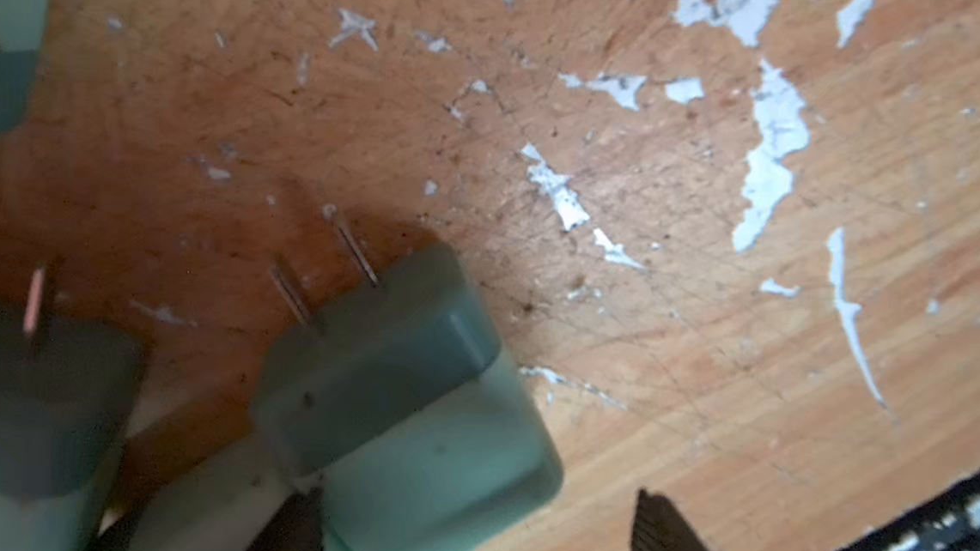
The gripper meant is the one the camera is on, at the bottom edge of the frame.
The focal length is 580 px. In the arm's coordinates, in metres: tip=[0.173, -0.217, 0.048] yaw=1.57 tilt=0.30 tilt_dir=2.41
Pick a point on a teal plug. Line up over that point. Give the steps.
Teal plug: pixel (395, 414)
Spot straight below the gripper: (465, 497)
Error right in the image: about -0.012 m
Error up in the image: about 0.017 m
Image right, in the arm's axes = (cos(yaw), sin(yaw)) = (cos(1.57), sin(1.57)) = (0.001, 1.000)
Image up, in the arm's axes = (-sin(yaw), cos(yaw)) = (-1.000, 0.001)
Move = error right * image right + error up * image up = -0.012 * (0.001, 1.000) + 0.017 * (-1.000, 0.001) = (-0.017, -0.012) m
Target = tip + move = (0.173, -0.217) + (-0.017, -0.012) = (0.156, -0.229) m
Length of the move = sqrt((-0.017)^2 + (-0.012)^2) = 0.021 m
Lined up to begin with (within 0.02 m)? 0.021 >= 0.02, so no
